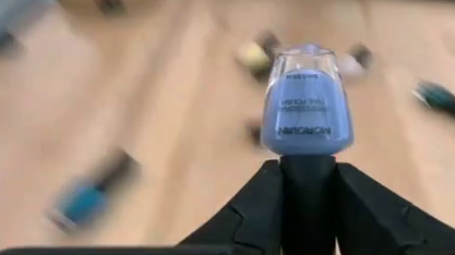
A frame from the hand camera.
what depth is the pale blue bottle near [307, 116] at 95 millimetres
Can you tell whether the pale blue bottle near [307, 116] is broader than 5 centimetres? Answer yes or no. no
